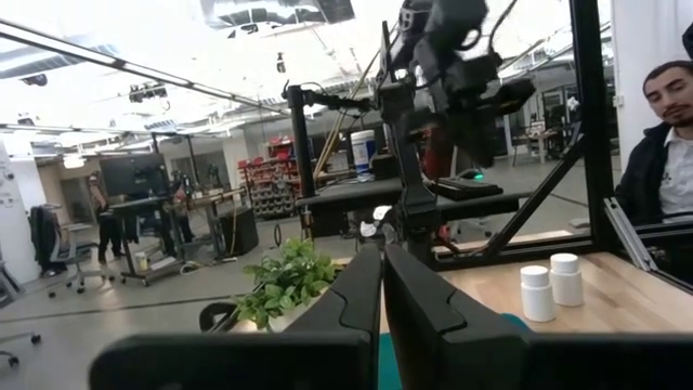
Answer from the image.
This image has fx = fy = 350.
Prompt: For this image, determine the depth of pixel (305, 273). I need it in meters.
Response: 0.485 m

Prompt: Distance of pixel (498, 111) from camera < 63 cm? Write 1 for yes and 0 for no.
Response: 1

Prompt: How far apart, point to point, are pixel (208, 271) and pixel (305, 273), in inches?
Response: 125.6 in

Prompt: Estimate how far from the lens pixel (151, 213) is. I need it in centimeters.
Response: 348.1 cm

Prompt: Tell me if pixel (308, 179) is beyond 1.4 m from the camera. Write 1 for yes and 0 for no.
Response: 0

